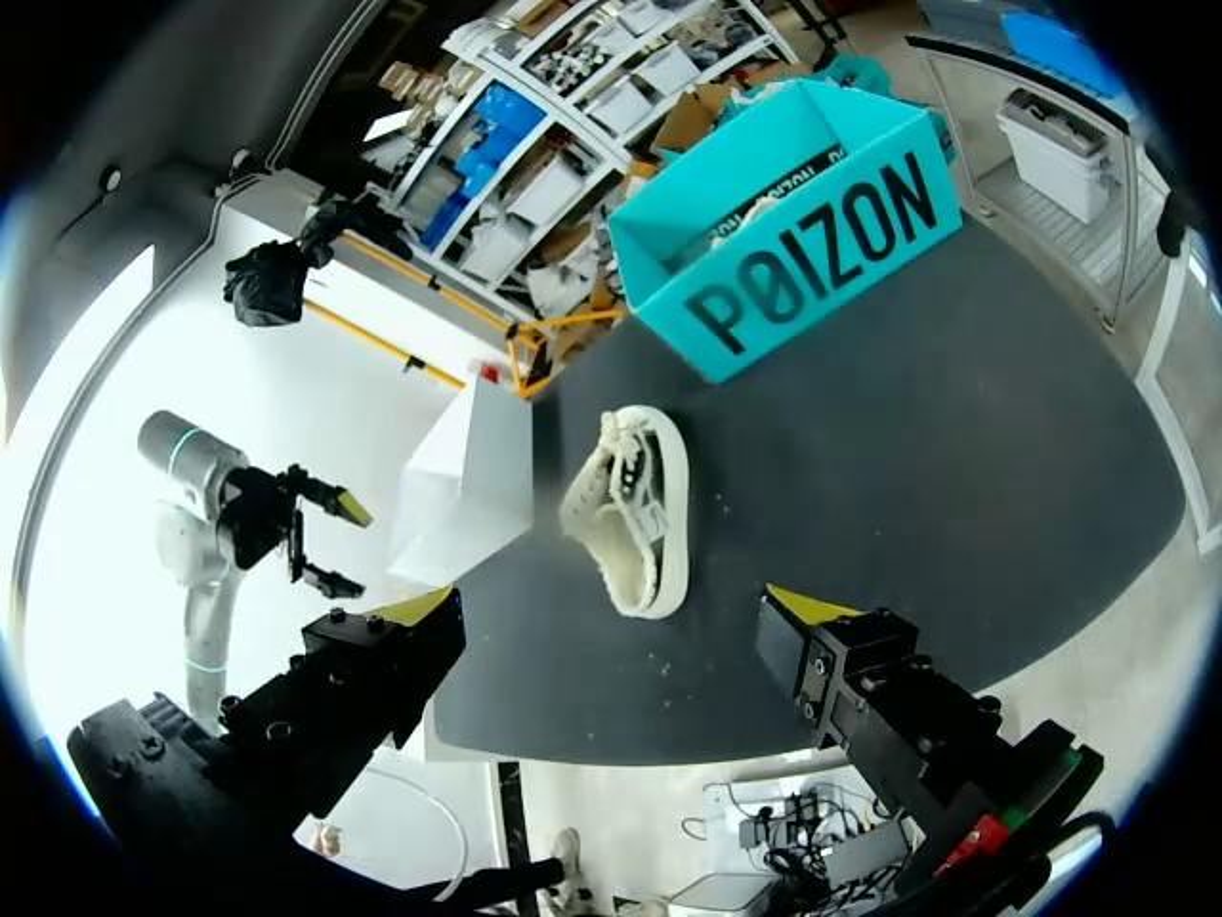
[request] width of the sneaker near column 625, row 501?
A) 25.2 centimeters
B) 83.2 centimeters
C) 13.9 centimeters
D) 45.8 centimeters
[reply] C) 13.9 centimeters
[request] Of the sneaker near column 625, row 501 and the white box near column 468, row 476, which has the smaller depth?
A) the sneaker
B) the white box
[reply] A) the sneaker
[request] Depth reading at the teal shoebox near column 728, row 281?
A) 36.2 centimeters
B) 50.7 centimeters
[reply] A) 36.2 centimeters
